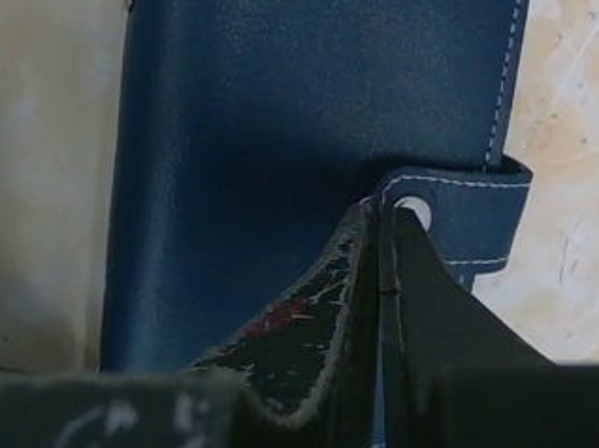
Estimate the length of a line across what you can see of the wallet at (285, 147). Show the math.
True size ≈ 8.0 cm
Opposite edges: (118, 134), (526, 168)
Size in pixels = sqrt((526 - 118)^2 + (168 - 134)^2) = 409 px
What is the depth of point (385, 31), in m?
0.148
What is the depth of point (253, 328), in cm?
9.0
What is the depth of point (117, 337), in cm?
14.8
